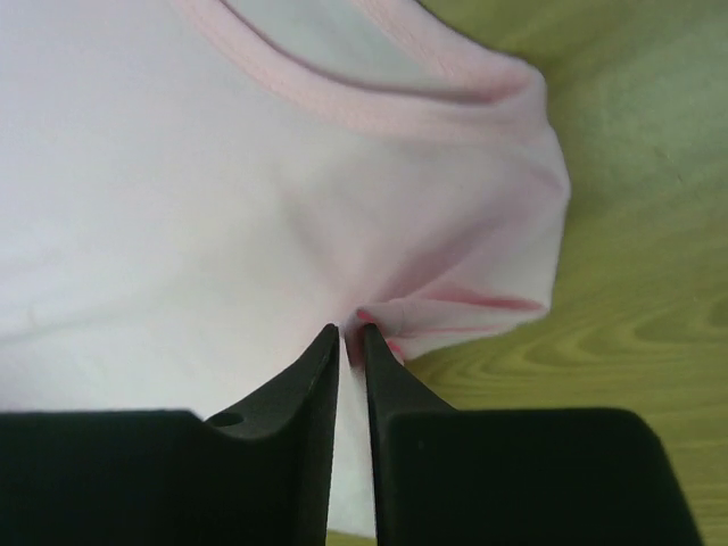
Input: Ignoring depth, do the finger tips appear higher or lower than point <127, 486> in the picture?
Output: Higher
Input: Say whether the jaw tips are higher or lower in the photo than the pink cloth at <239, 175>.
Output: Lower
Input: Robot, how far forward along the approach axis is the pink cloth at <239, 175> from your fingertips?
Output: Approx. 0.064 m
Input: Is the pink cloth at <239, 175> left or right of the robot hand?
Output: Left
